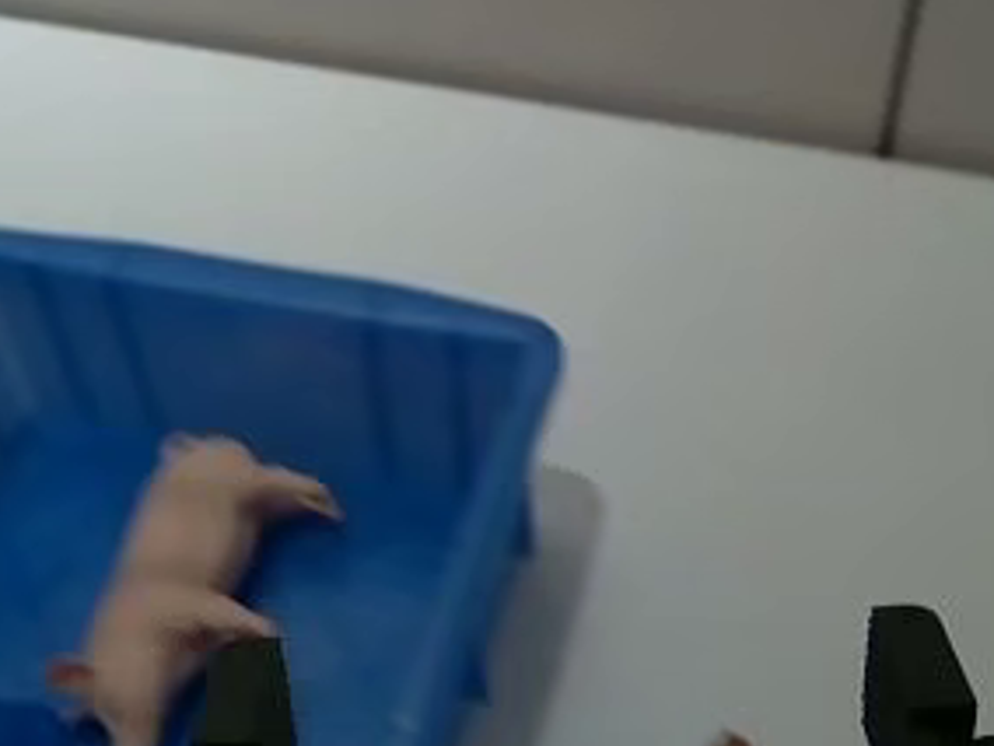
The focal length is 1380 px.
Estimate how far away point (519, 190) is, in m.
0.50
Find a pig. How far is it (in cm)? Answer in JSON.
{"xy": [173, 611], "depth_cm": 33.8}
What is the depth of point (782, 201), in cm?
49.0
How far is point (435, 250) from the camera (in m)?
0.48
